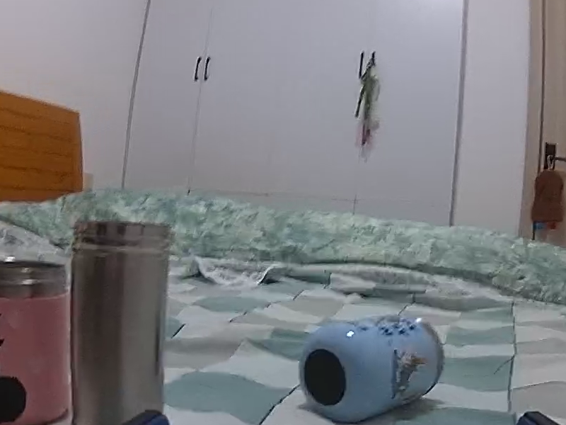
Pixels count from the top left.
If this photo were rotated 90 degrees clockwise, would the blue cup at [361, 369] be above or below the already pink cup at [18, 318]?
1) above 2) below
2
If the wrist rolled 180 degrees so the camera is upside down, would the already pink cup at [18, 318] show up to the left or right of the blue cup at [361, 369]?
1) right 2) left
1
